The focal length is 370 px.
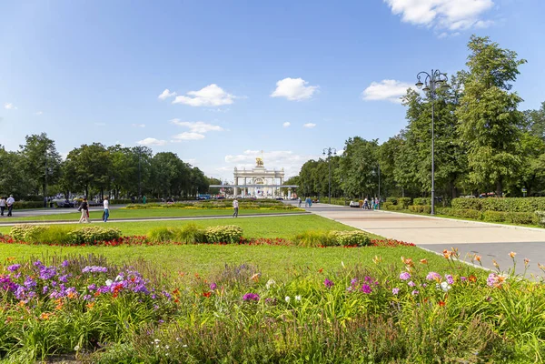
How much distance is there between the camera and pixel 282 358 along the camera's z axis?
344cm

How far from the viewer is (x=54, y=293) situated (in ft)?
14.4

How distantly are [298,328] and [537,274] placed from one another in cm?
722

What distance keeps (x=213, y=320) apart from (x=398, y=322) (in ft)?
6.51

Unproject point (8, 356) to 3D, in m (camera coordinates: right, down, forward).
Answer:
(-2.64, 1.74, 3.68)

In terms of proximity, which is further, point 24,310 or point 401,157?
point 401,157

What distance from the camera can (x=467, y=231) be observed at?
723 inches

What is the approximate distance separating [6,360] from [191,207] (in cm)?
4256

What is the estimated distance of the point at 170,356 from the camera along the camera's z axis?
3.38 meters

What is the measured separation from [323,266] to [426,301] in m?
4.37

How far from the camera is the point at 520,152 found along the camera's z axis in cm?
3111

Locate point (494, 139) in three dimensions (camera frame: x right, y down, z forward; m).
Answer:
(18.53, -3.52, 30.67)

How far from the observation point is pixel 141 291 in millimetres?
4500

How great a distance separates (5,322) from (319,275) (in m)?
3.85

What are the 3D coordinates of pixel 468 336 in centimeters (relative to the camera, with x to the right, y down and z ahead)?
(187, 147, 352)

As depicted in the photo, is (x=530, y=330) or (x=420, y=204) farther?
(x=420, y=204)

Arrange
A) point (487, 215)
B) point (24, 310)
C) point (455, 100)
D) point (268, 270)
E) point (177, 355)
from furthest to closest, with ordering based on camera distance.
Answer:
point (455, 100)
point (487, 215)
point (268, 270)
point (24, 310)
point (177, 355)

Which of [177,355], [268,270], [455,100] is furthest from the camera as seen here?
[455,100]

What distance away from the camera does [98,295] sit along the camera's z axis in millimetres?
4375

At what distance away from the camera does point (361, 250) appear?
37.3 ft

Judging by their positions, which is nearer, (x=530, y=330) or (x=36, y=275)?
(x=530, y=330)

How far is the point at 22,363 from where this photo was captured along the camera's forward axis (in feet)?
11.5

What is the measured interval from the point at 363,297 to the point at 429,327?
2.94 ft
